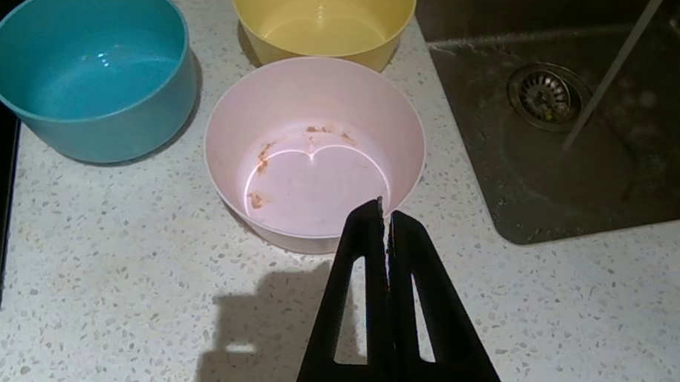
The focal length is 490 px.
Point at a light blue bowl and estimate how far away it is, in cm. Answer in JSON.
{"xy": [89, 60], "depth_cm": 33.2}
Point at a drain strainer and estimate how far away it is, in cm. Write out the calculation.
Pixel: (549, 94)
Endpoints: (512, 74), (579, 114)
Size in the image = sqrt((579 - 512)^2 + (114 - 74)^2) = 78 px
Physical size: about 10.3 cm
Distance = focal length * physical size / size in the image = 490 * 10.3 / 78 = 64.7 cm
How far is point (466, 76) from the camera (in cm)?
66.1
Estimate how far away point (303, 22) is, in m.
0.37
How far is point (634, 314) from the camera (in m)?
0.28
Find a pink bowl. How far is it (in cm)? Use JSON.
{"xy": [314, 142], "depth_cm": 31.7}
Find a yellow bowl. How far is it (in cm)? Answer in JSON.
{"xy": [330, 12], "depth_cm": 36.8}
